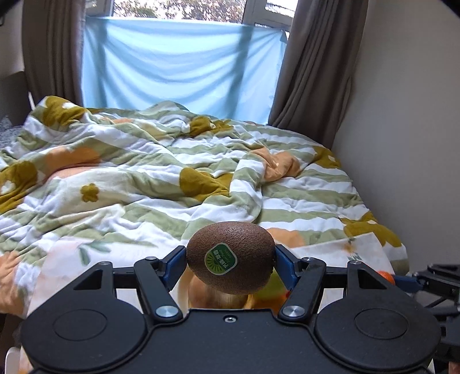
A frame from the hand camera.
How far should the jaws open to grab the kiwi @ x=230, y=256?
I'd say 56 mm.
